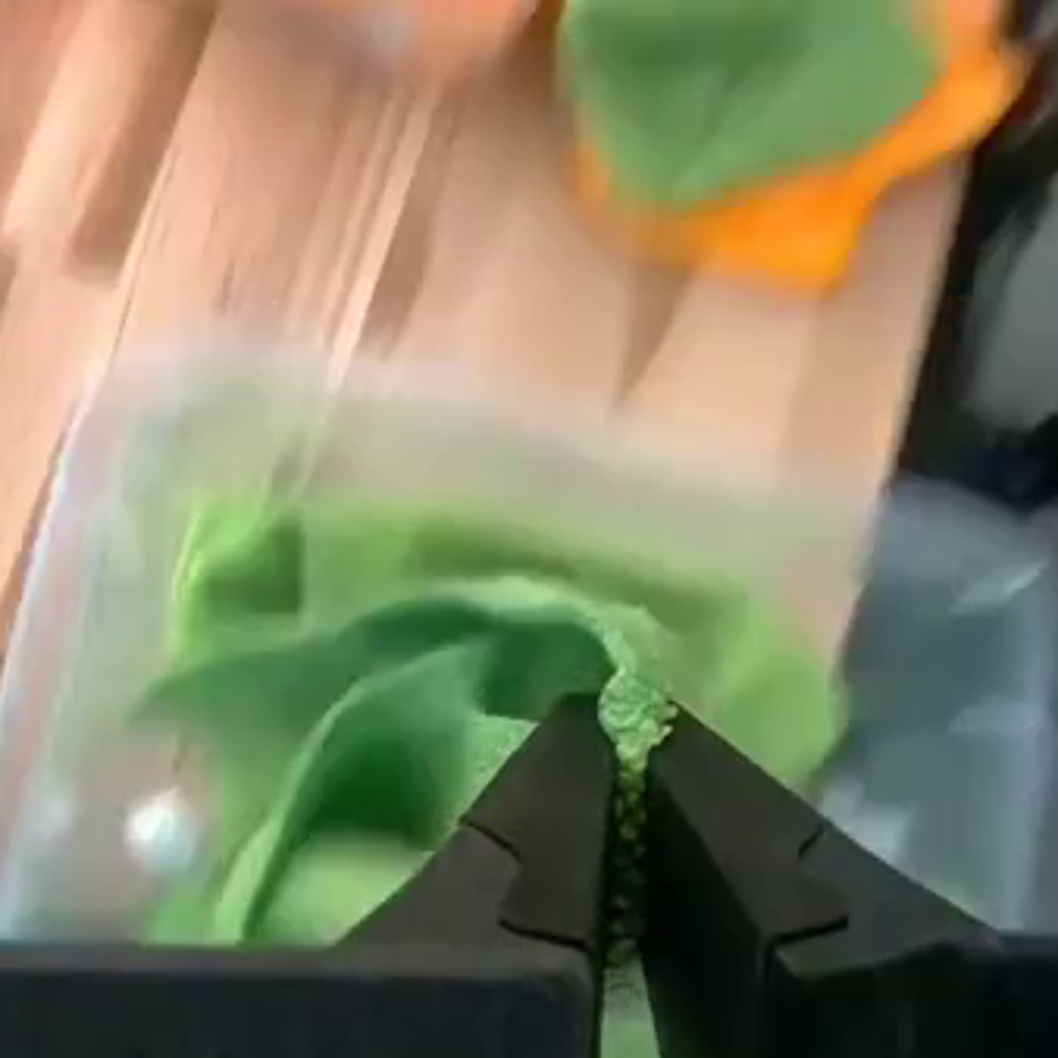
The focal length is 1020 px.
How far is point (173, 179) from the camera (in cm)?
37.2
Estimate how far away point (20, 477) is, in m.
0.36
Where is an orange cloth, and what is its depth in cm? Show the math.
Location: (777, 233)
Endpoints: (633, 242), (1012, 102)
Apparent span = √((1012 - 633)² + (242 - 102)²) = 404 px
Real span ≈ 17.1 cm
Distance = focal length × real span / apparent span = 1020 × 17.1 / 404 = 43.2 cm
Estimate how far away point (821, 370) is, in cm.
43.4
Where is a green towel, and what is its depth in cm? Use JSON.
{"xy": [727, 92], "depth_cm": 37.0}
